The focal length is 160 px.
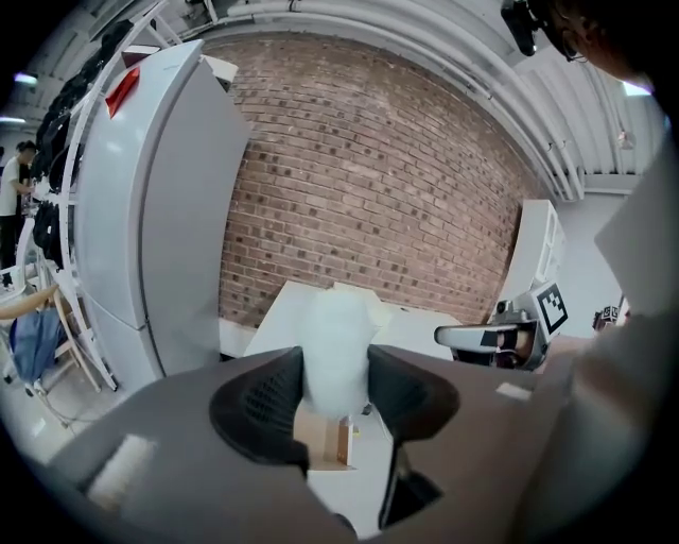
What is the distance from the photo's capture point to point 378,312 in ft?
2.091

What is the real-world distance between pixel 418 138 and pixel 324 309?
3.949 feet

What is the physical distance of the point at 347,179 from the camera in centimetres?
80.3

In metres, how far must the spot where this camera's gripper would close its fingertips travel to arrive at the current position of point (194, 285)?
0.791

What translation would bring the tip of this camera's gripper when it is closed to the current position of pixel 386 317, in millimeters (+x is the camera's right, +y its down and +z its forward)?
(199, 143, 529)

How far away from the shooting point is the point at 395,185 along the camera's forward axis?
836 mm

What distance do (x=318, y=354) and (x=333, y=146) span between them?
984mm

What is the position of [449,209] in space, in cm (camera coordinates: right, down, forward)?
(75.1, -40.5, 90.7)

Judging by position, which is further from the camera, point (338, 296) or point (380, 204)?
point (380, 204)

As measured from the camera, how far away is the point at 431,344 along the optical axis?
61.7 centimetres

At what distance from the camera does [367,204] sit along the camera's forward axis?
849 millimetres

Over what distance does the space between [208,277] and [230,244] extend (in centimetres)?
23.5

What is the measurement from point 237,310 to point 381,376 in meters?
1.107

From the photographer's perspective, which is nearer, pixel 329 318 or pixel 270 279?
pixel 329 318

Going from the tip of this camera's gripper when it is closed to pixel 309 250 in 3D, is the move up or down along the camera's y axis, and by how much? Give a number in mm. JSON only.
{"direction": "up", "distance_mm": 165}

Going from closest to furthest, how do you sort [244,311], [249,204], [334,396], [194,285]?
1. [334,396]
2. [194,285]
3. [249,204]
4. [244,311]

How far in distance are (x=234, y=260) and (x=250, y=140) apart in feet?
2.293

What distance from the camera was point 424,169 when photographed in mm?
826

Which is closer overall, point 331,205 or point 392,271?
point 331,205

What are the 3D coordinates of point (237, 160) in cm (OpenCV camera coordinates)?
(-49.2, -53.8, 62.2)

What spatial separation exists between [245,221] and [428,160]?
3.802 feet

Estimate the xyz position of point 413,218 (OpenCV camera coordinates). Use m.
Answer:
(0.464, -0.317, 0.897)

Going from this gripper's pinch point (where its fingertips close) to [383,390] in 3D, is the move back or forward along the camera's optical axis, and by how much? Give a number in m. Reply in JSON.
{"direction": "back", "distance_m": 0.038}

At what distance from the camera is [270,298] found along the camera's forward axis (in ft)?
3.041

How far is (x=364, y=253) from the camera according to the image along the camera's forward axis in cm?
91.7

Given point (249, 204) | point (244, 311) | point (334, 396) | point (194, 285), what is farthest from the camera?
point (244, 311)

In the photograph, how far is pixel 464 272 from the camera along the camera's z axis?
1041 mm
